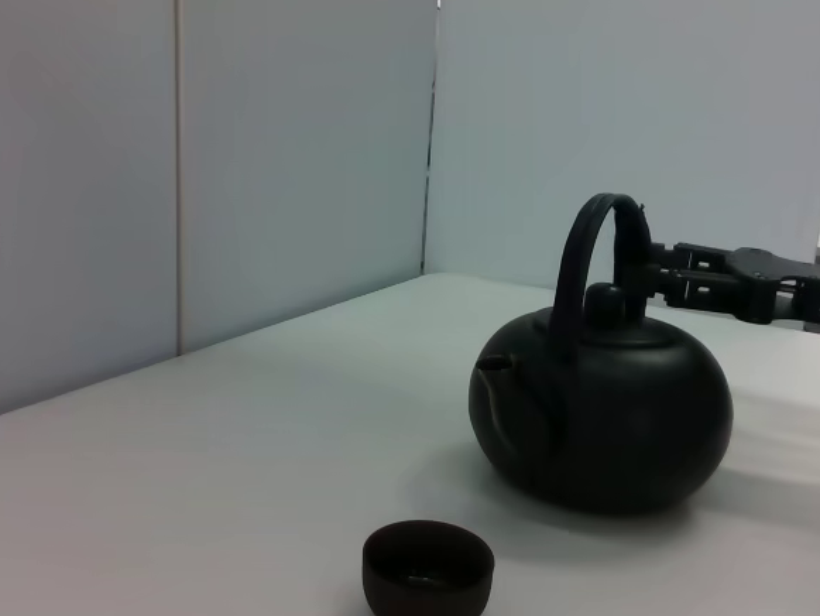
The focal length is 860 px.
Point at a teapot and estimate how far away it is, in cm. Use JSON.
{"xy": [600, 404], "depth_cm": 40.2}
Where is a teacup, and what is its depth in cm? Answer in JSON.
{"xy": [428, 574], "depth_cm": 35.7}
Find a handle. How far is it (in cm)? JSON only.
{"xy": [592, 228], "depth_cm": 41.8}
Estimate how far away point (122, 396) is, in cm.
56.8
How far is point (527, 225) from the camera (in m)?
0.928
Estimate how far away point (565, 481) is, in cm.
41.3
